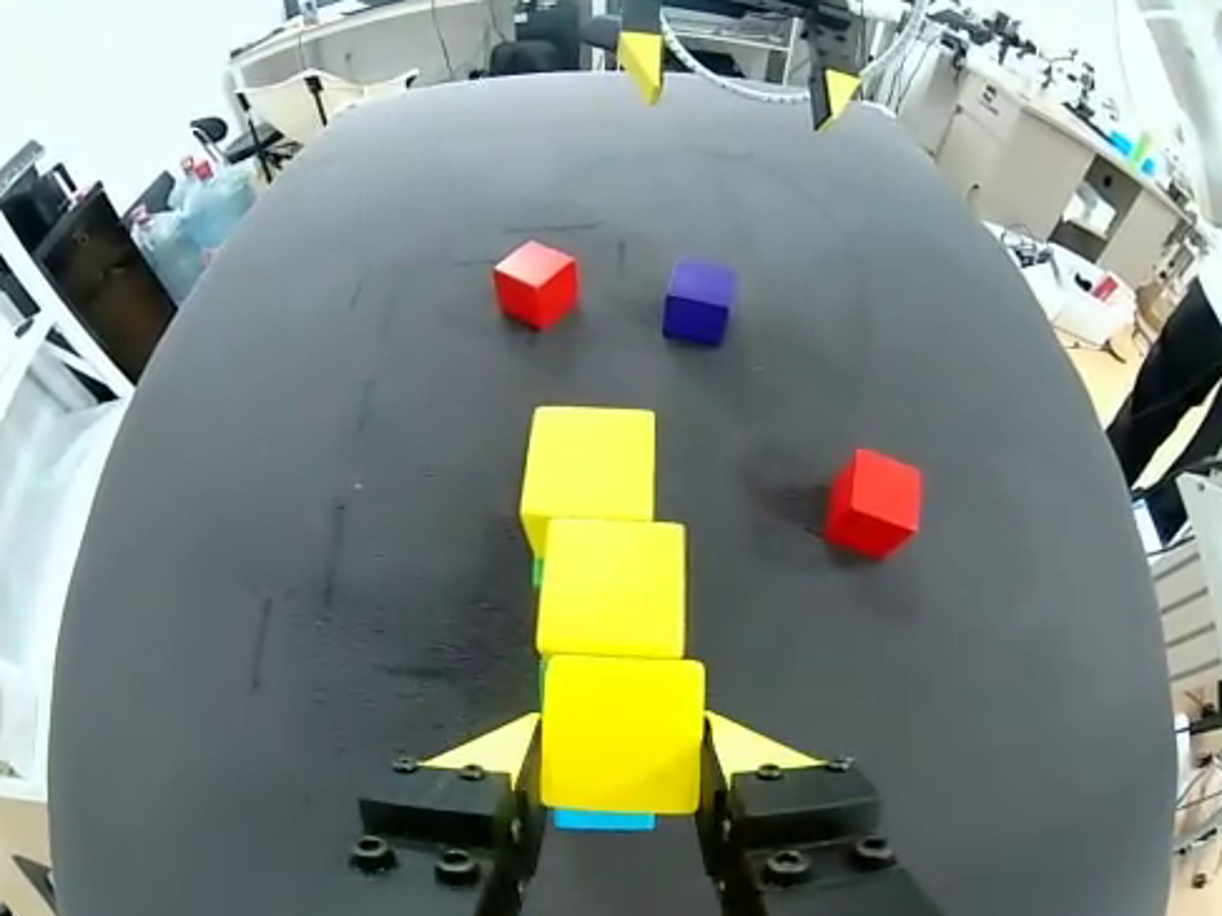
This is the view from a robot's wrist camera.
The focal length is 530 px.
1. For a 0.5 in opening, is the bright yellow cube near 613,573 narrow enough? Return JSON.
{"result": false}
2. what is distance of the red cube near 876,503 to the camera
In inches, please. No need to be exact. Return JSON.
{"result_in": 8}
